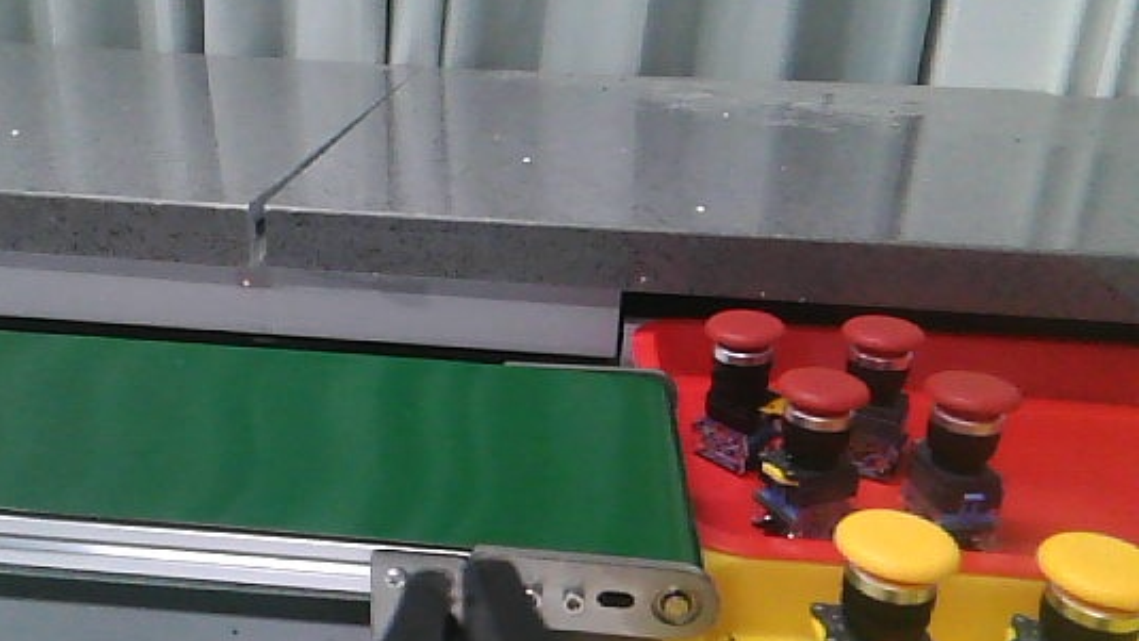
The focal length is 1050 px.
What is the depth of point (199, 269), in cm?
66.1
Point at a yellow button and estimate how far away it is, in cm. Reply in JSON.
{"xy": [895, 546], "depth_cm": 34.2}
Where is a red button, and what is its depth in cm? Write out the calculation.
Pixel: (820, 390)
Endpoints: (778, 391), (867, 391)
Size in the image = 867 - 778 = 89 px
True size ≈ 3.6 cm
Distance from the camera = focal length * true size / size in the image = 1050 * 3.6 / 89 = 42.5 cm
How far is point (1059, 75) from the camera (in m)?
1.161
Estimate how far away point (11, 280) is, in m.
0.681
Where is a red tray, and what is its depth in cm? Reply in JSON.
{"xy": [1065, 461], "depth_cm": 55.3}
